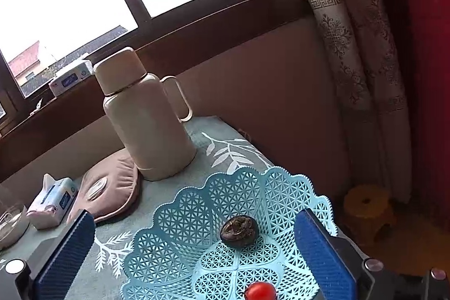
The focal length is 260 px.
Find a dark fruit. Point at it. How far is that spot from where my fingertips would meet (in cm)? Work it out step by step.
Where the fingertips would meet: at (194, 212), depth ≈ 12.9 cm
Dark fruit: at (240, 230), depth ≈ 26.5 cm
Ahead = object depth - fingertip depth = 26.5 - 12.9 = 13.6 cm
Right of the fingertips ≈ 5.1 cm
Down from the fingertips ≈ 6.0 cm
Total distance = √(ahead² + right² + down²) = √(13.6² + 5.1² + 6.0²) = 15.7 cm
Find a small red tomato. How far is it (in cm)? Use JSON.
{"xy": [261, 295], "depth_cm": 19.2}
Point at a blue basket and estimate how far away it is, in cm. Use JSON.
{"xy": [184, 289], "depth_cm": 25.0}
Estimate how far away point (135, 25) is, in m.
0.772
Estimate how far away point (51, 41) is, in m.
0.733
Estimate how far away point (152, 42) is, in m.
0.672
